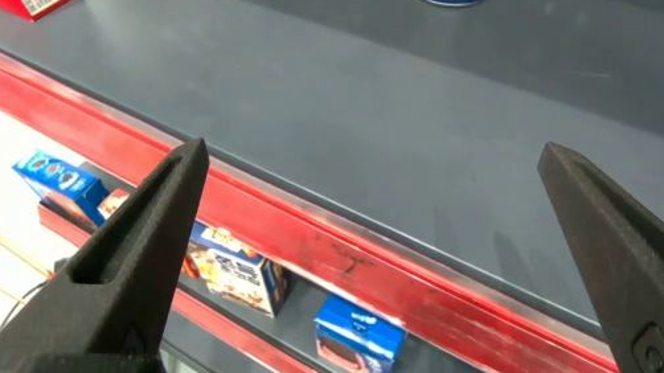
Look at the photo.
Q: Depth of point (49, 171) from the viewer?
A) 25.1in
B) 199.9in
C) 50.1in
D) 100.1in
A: A) 25.1in
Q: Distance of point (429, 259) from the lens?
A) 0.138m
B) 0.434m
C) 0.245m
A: C) 0.245m
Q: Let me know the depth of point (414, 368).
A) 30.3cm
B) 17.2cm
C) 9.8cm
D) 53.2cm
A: D) 53.2cm
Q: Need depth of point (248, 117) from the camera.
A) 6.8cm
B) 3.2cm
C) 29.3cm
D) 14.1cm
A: C) 29.3cm
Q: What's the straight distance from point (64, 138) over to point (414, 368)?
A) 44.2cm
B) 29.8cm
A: A) 44.2cm
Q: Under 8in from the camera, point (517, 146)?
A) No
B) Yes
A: A) No
